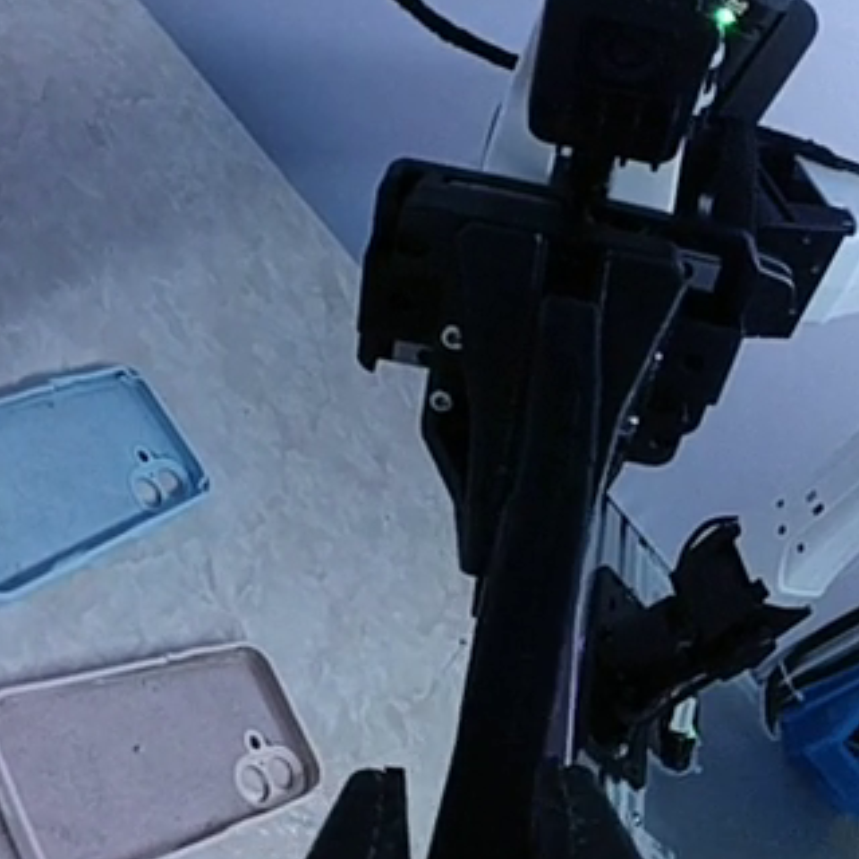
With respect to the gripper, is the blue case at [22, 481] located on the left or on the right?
Left.
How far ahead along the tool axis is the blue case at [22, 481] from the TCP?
About 9.0in.
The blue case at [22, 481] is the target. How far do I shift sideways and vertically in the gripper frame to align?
Left 6.9in, down 4.7in.
